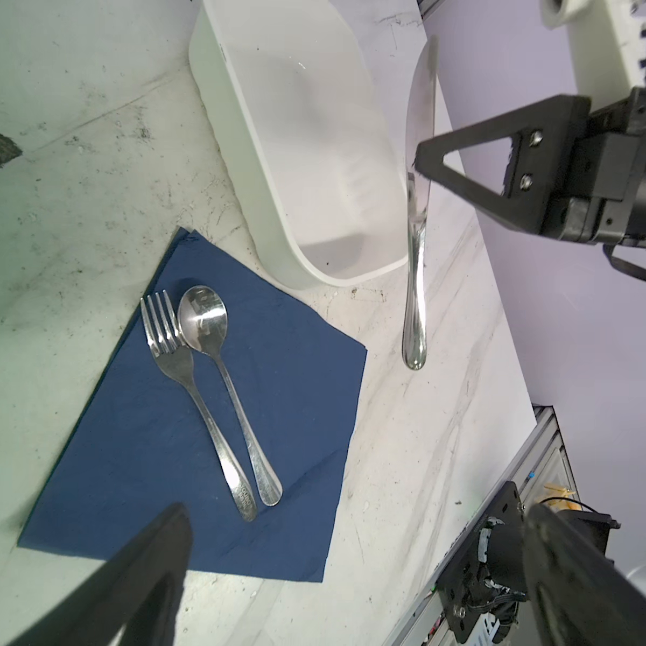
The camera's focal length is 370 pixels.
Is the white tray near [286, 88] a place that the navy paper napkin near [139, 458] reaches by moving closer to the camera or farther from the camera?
farther
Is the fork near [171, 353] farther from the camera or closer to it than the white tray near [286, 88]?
closer
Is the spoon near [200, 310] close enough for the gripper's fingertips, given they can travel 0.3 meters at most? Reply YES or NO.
YES
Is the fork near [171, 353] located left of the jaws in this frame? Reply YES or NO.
YES
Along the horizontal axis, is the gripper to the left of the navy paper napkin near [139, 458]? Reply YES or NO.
NO
